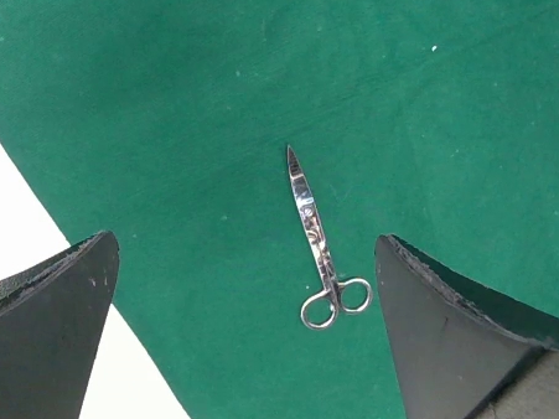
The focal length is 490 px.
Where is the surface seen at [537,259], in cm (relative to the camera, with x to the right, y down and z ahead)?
(19.7, 3.8, 37.9)

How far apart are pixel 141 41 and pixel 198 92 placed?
4.0cm

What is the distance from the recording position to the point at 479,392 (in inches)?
3.17

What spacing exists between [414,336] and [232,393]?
0.264 m

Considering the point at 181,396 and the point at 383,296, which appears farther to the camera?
the point at 181,396

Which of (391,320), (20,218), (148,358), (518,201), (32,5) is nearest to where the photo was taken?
(391,320)

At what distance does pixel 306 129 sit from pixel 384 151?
5.6 centimetres

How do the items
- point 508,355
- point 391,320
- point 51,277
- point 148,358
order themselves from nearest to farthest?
point 508,355, point 51,277, point 391,320, point 148,358

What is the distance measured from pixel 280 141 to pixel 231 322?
12.6cm

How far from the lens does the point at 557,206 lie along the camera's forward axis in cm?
36.6

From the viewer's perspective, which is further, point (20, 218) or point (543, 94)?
point (543, 94)

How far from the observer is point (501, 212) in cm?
35.4

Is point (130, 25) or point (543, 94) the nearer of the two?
point (130, 25)

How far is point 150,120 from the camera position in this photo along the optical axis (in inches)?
10.54

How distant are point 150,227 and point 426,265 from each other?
20.8 centimetres

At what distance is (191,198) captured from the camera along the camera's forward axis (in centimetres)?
29.0

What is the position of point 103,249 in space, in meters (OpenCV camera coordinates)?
(-0.049, 0.011, 0.136)

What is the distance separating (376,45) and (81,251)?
0.733 feet

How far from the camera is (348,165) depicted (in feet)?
1.013

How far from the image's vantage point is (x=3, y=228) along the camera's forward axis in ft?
0.879

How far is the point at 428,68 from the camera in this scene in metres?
0.300

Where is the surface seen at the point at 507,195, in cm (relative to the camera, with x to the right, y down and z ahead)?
(16.2, -1.0, 35.1)

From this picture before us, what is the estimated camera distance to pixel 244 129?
28.3cm
